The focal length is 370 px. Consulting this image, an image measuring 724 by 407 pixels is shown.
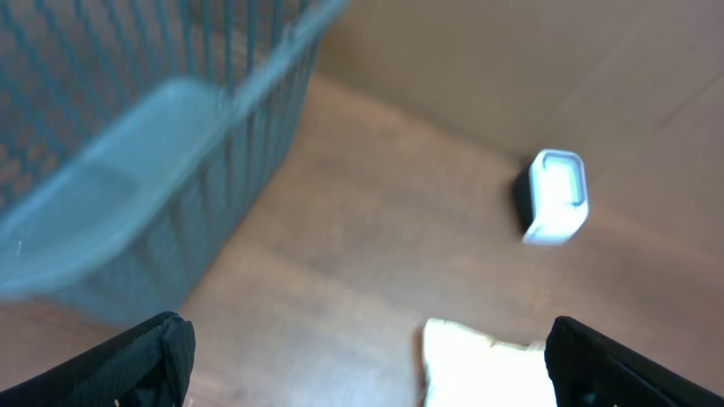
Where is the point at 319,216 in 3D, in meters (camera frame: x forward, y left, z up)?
(0.551, 0.064, -0.018)

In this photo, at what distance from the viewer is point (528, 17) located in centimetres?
52.7

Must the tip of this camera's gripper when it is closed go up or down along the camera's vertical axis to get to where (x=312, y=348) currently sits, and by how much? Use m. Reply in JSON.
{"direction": "down", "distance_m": 0.142}

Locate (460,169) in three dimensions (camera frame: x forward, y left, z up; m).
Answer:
(0.670, -0.180, 0.065)

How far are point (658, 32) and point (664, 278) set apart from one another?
41.2 centimetres

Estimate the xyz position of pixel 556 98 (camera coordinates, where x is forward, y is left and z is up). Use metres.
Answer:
(0.598, -0.317, 0.173)

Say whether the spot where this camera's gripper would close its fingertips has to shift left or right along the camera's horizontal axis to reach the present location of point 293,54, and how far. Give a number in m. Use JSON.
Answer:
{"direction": "left", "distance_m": 0.058}

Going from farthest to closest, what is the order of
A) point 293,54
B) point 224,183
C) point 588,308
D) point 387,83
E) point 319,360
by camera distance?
point 387,83 → point 588,308 → point 319,360 → point 224,183 → point 293,54

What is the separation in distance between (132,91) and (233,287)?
1.074 ft

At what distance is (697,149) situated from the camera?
57.2 centimetres

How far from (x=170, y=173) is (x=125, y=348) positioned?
0.187 m

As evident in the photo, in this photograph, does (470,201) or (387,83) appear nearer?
(470,201)

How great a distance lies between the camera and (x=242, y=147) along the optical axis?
0.343m

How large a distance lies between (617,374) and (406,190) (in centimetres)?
54.7

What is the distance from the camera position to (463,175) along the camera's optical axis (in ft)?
2.172

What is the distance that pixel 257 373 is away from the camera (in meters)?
0.420

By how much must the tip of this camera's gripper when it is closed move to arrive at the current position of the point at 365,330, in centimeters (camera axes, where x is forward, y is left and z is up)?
(37.8, -0.6, -12.9)

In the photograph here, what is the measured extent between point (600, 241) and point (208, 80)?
73.0cm

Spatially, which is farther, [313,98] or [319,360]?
[313,98]

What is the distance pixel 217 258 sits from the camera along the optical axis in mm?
481

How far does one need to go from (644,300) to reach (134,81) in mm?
866

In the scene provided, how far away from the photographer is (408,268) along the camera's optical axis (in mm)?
536

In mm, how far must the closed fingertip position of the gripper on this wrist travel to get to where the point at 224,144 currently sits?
238

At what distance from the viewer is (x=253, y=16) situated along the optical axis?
1.652ft

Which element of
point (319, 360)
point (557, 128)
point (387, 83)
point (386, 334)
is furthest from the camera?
point (387, 83)

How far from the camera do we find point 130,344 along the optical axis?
0.075 metres

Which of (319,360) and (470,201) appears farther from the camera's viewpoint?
(470,201)
